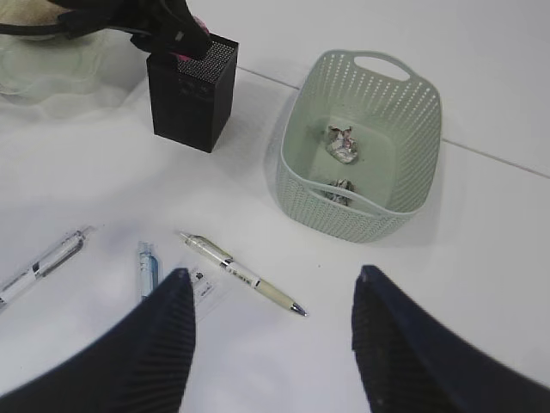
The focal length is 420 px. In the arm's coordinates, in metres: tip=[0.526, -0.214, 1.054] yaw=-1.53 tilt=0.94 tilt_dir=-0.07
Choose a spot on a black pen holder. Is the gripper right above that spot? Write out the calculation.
Black pen holder: at (192, 90)
Going straight down, the gripper lands at: (217, 376)
Error right in the image: about -0.043 m
Error up in the image: about 0.256 m
Image right, in the arm's axes = (cos(yaw), sin(yaw)) = (cos(-1.53), sin(-1.53)) = (0.041, -0.999)
Image up, in the arm's axes = (-sin(yaw), cos(yaw)) = (0.999, 0.041)
Move = error right * image right + error up * image up = -0.043 * (0.041, -0.999) + 0.256 * (0.999, 0.041) = (0.254, 0.053) m
Goal = tip + move = (0.526, -0.214) + (0.254, 0.053) = (0.780, -0.161) m
Length of the move = sqrt(0.254^2 + 0.053^2) = 0.259 m
Lined up (within 0.02 m)? 0.259 >= 0.02, so no
